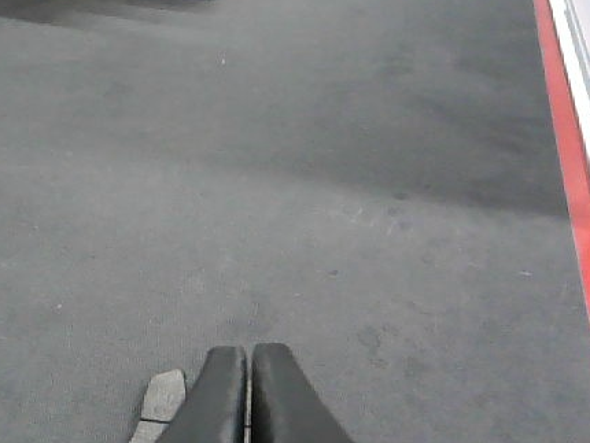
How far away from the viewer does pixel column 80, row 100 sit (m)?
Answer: The camera is 0.85 metres from pixel column 80, row 100.
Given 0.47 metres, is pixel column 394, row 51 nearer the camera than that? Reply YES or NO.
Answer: NO
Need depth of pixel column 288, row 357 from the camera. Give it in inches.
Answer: Pixel column 288, row 357 sits about 5 inches away.
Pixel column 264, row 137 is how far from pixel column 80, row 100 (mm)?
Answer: approx 243 millimetres
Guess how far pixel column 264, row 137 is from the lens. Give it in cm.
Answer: The camera is 82 centimetres from pixel column 264, row 137.
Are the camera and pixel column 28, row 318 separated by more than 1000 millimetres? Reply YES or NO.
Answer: NO
